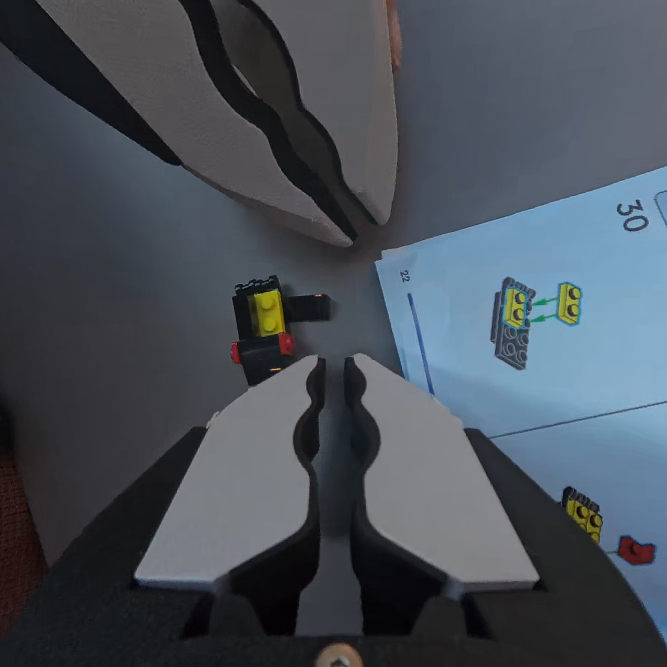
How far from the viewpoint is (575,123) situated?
0.460ft

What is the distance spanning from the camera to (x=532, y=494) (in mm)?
74

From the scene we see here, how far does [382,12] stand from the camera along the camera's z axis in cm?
10.1

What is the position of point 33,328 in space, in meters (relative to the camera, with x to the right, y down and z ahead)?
(-0.133, 0.000, 0.183)

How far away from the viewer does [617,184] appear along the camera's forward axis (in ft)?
0.436

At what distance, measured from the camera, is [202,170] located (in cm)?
12.1

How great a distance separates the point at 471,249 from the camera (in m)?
0.136

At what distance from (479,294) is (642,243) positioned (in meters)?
0.047

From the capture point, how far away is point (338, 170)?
0.123 meters

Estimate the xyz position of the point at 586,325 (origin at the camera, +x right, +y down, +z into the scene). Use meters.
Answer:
(0.075, -0.001, 0.119)

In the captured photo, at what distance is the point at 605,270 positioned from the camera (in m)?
0.122

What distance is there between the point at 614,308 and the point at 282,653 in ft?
0.406

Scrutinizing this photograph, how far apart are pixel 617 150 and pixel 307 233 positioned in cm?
10.1

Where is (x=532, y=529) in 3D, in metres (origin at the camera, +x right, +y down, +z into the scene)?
(0.036, 0.035, 0.067)

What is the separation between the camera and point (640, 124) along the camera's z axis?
13.5 centimetres
